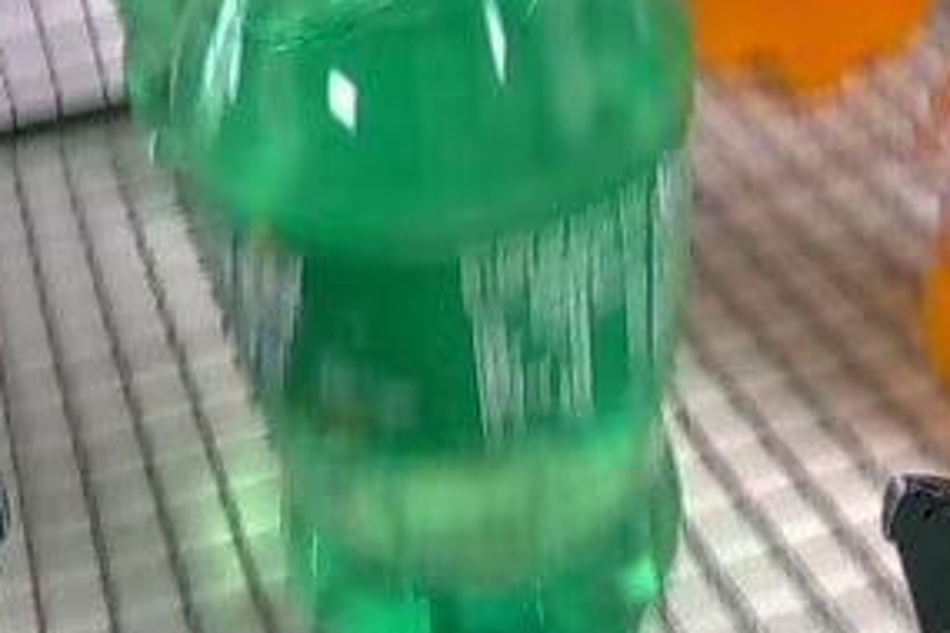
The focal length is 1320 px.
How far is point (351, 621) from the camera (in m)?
0.210
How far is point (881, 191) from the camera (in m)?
0.291
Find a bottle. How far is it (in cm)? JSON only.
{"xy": [438, 74], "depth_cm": 13.4}
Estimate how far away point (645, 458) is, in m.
0.191
